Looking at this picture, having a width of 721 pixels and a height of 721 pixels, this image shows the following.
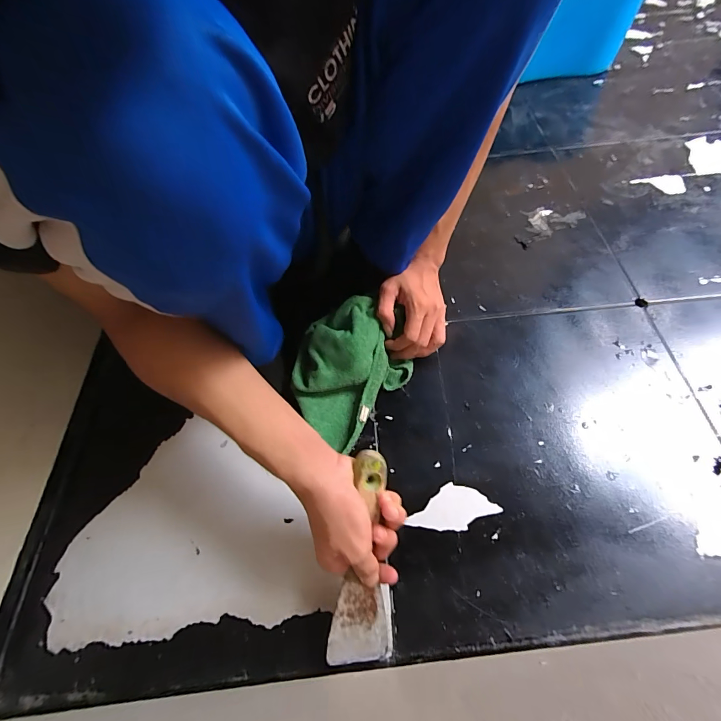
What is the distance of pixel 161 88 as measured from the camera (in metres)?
0.131

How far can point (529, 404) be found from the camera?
0.484 meters

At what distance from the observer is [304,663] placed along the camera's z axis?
0.360m

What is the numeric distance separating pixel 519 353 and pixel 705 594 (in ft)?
1.034

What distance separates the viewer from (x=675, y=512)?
406 mm

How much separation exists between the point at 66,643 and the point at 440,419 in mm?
482

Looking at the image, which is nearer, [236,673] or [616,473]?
[236,673]

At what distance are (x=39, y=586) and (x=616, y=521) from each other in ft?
2.195

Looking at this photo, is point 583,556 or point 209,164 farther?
point 583,556

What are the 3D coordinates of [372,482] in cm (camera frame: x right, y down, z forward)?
(1.1, 11.5, 34.0)

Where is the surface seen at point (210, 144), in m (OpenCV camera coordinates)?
(-0.061, -0.088, 0.147)

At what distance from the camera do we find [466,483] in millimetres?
437

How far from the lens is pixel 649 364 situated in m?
0.503

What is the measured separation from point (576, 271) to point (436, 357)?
291 mm

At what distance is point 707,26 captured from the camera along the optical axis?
107.4 centimetres

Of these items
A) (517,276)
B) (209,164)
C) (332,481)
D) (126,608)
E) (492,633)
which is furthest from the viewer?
(517,276)

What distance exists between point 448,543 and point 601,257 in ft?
1.693

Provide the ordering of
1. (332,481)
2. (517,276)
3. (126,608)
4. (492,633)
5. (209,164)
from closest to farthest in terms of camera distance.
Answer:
(209,164), (332,481), (492,633), (126,608), (517,276)

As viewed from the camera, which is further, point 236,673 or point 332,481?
point 236,673

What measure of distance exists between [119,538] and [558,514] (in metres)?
0.513

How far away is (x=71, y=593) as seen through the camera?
407 mm

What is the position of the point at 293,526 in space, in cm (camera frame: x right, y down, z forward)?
(-8.0, 19.6, 42.9)

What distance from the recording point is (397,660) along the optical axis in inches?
14.00
